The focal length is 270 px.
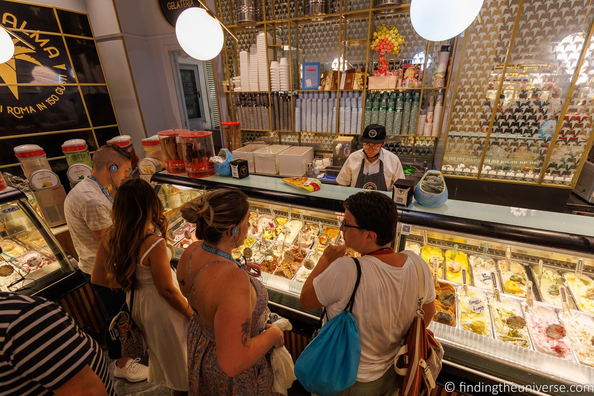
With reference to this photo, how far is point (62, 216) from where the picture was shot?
3.68 meters

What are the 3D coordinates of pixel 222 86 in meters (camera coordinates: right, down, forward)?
(-1.78, -2.65, 6.40)

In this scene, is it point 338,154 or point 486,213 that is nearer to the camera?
point 486,213

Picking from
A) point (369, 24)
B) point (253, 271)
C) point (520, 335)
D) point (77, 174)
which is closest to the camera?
point (520, 335)

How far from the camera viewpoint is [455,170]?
4.90 m

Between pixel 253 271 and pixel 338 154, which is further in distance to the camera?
pixel 338 154

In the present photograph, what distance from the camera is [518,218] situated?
184cm

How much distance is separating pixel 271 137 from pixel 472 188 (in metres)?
4.40

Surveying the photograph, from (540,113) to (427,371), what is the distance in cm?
473

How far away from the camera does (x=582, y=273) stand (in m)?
2.08

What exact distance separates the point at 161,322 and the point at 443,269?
2.43 meters

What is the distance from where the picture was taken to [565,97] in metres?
4.02

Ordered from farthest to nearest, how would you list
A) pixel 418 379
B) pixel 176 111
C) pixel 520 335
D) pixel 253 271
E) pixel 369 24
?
pixel 176 111, pixel 369 24, pixel 253 271, pixel 520 335, pixel 418 379

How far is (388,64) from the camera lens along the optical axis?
520cm

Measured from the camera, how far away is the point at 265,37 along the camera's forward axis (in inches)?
211

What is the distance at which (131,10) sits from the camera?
6160mm

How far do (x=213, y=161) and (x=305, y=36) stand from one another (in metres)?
4.22

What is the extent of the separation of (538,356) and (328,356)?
57.2 inches

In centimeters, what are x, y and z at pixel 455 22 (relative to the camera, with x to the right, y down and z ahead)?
(130, -144, 221)

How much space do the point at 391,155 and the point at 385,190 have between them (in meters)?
0.52

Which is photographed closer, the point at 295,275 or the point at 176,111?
the point at 295,275

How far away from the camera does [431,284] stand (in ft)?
4.79

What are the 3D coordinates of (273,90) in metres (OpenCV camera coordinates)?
(-0.50, -2.26, 5.68)
